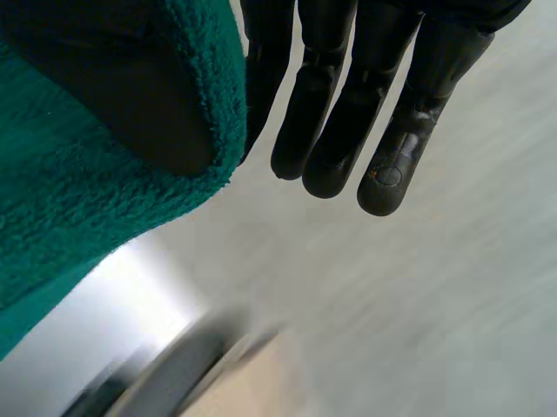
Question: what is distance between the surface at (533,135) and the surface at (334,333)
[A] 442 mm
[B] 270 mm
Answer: A

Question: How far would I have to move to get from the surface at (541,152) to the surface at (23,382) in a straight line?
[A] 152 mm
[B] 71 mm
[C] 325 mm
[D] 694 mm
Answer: D

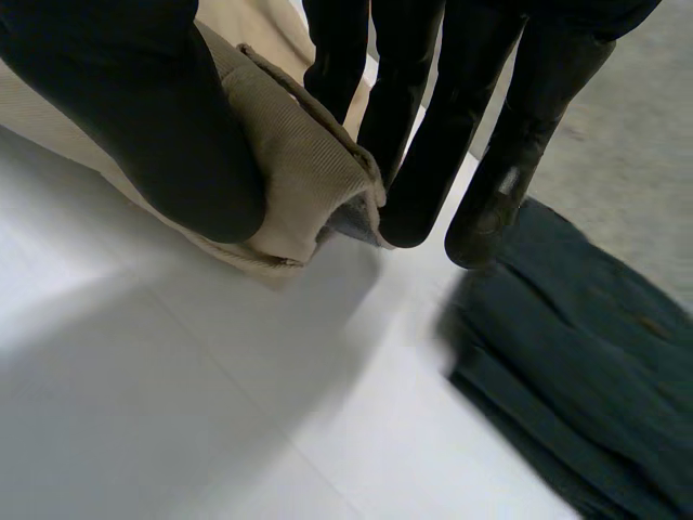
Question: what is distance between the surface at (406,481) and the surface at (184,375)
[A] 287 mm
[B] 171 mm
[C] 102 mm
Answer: C

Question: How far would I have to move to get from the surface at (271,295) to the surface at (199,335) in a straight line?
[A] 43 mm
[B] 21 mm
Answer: A

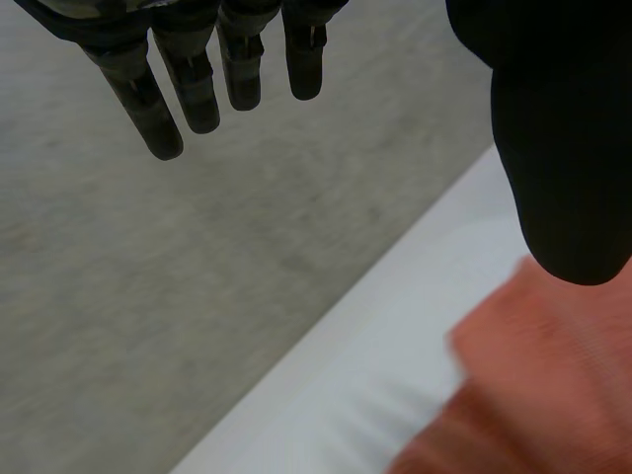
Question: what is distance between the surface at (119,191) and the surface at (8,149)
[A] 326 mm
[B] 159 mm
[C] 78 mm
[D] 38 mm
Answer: B

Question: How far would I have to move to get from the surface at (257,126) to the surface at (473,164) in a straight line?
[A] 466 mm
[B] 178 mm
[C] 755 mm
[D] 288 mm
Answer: A

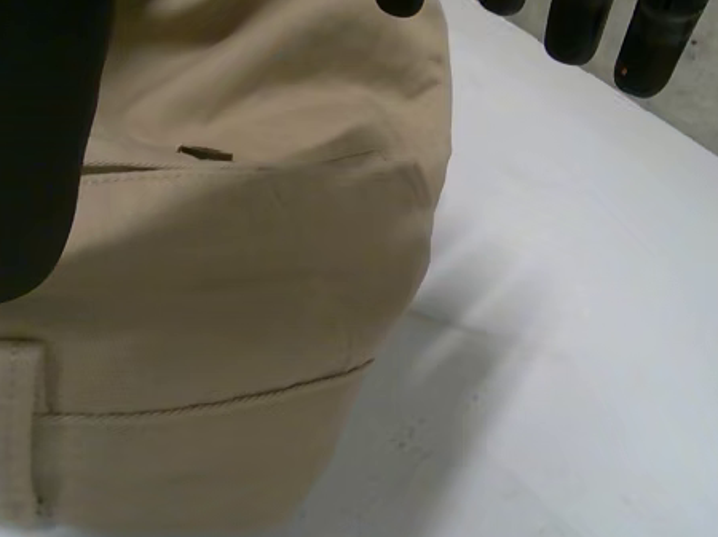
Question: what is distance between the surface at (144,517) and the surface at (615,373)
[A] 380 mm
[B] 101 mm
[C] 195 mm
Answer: C

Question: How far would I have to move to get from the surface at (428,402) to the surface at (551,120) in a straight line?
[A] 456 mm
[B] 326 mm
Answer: B

